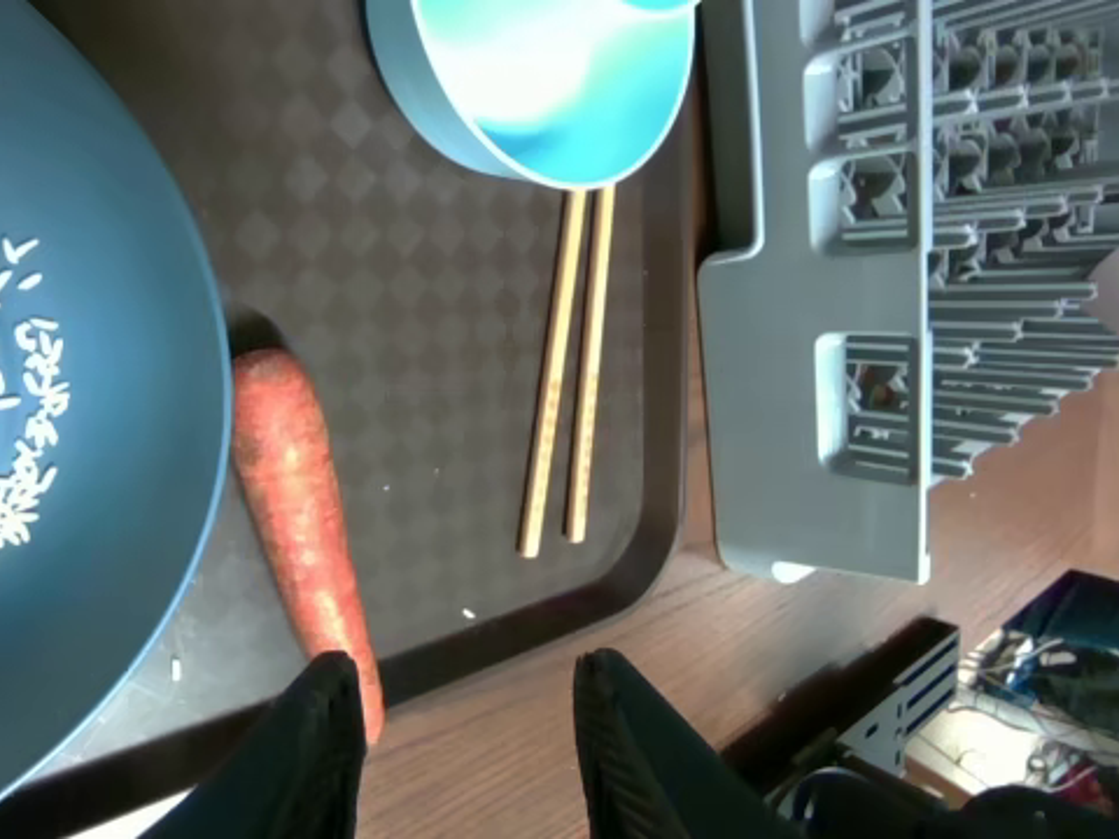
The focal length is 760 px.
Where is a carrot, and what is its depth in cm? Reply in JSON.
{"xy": [280, 434], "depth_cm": 21.9}
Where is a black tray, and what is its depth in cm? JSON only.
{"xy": [383, 252], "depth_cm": 25.8}
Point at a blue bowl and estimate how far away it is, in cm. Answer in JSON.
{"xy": [535, 82], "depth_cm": 27.8}
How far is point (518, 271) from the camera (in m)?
0.29
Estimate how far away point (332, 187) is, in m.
0.24
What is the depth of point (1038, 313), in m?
0.39
